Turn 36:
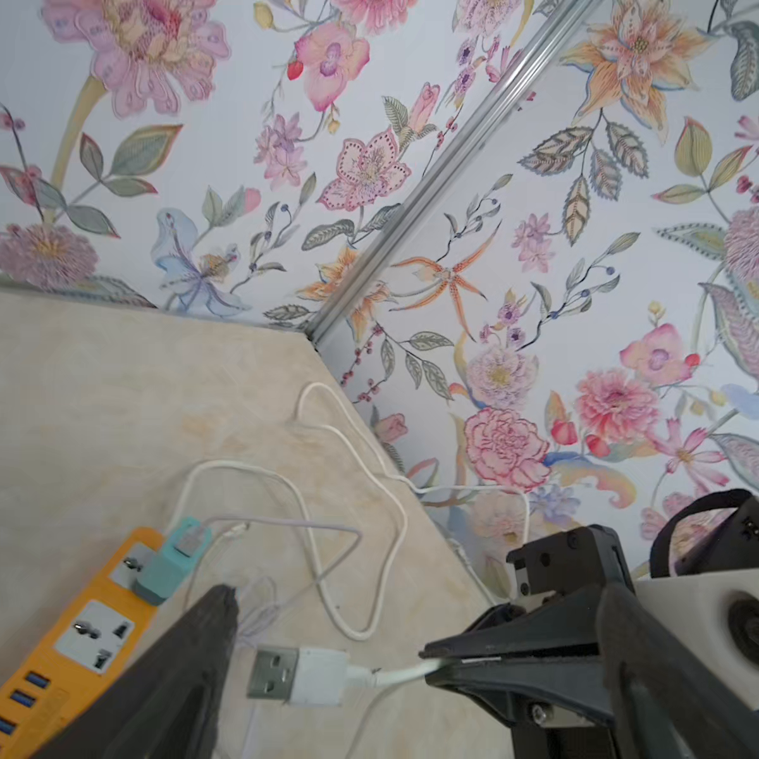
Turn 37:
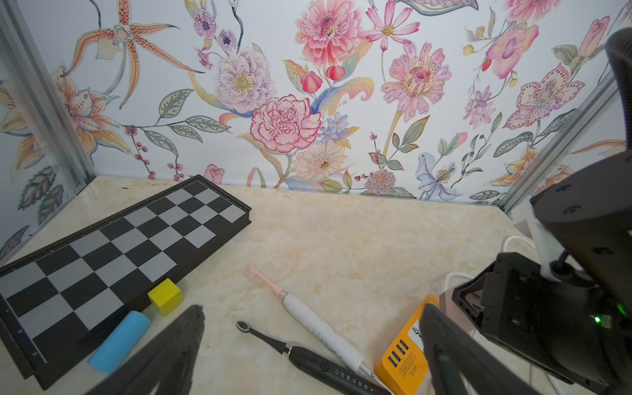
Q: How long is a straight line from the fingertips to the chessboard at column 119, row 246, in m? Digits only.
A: 0.379
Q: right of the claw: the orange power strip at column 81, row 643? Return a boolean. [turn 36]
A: False
